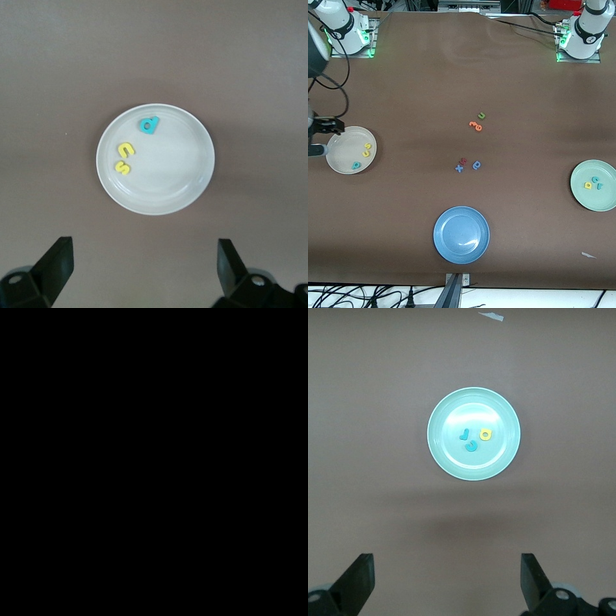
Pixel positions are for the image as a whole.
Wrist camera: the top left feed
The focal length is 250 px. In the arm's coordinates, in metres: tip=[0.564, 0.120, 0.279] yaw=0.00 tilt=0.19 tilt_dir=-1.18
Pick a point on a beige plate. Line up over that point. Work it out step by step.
Beige plate: pixel (175, 175)
Where the gripper would land: (144, 141)
Offset right in the picture ≈ 0.054 m
Offset up in the picture ≈ -0.065 m
Picture right, in the arm's axes = (cos(yaw), sin(yaw)) = (cos(0.00), sin(0.00)) = (1.000, 0.000)
Picture up, in the arm's axes = (-sin(yaw), cos(yaw)) = (0.000, 1.000)
Move = offset right * picture right + offset up * picture up = 0.054 * (1.000, 0.000) + (-0.065) * (0.000, 1.000) = (0.054, -0.065) m
Goal = tip + move = (0.564, 0.120) + (0.054, -0.065) = (0.618, 0.055) m
Distance to move = sqrt(0.054^2 + (-0.065)^2) = 0.085 m
Lined up before the move (within 0.02 m)? 0.085 >= 0.02, so no
